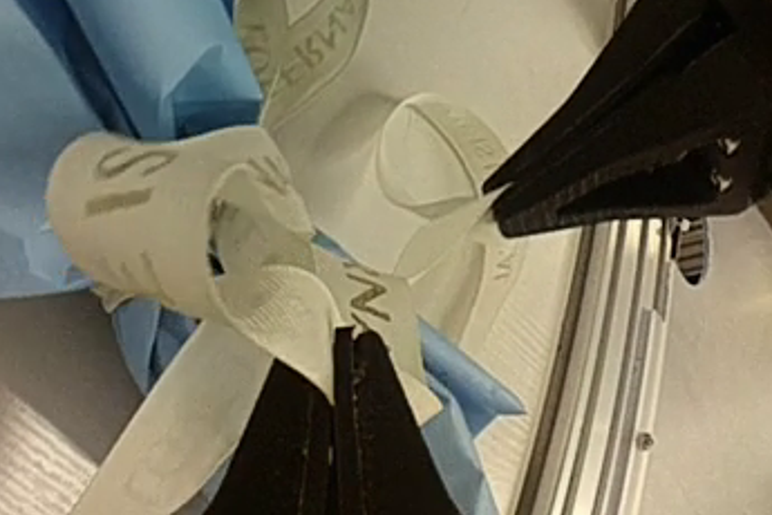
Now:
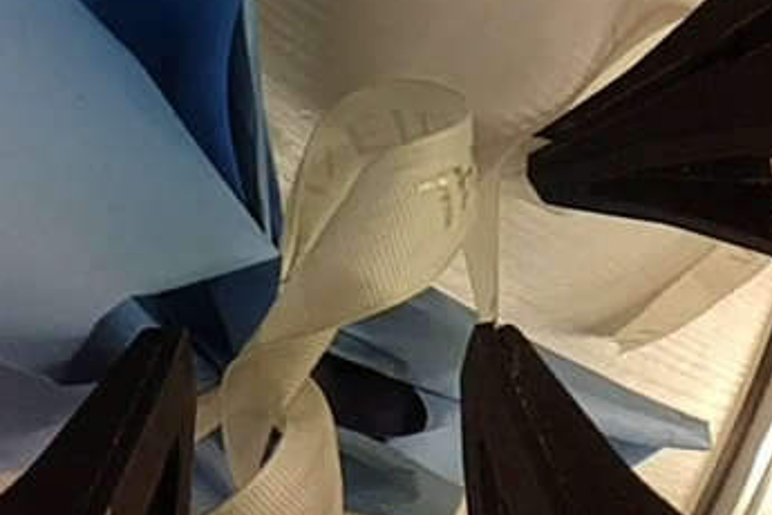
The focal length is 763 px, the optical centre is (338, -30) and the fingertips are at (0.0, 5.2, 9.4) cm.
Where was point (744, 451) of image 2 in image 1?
[543, 484]
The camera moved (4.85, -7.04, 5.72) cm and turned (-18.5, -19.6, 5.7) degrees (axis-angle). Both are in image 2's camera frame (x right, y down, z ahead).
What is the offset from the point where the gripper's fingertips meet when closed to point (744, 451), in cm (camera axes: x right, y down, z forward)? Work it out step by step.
Match in image 1: (543, 484)
Lens distortion: too large to triangulate
Depth by eye ≈ 23.8 cm
Right of the camera ≈ 16.5 cm
Down from the camera ≈ 19.6 cm
Offset = (right, down, depth) - fingertips = (16.5, 19.6, 23.8) - (0.0, 5.2, 9.4) = (16.5, 14.4, 14.4) cm
Would the fingertips close on that exact spot? no
